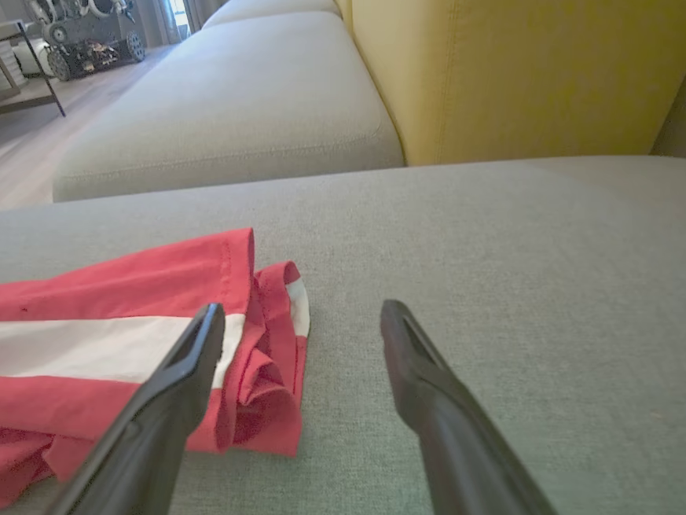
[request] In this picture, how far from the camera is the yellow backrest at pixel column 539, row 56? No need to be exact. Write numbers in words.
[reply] Forty-six centimetres.
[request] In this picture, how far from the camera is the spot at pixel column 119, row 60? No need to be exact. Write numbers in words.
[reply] Two hundred eighty-four centimetres.
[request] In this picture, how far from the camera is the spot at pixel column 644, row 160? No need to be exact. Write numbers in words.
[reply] Forty-one centimetres.
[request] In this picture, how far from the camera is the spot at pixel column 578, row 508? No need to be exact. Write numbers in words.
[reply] Sixteen centimetres.
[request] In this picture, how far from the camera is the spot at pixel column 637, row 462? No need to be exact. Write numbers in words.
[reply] Seventeen centimetres.
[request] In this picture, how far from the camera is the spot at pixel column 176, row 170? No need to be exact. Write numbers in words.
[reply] Fifty-six centimetres.
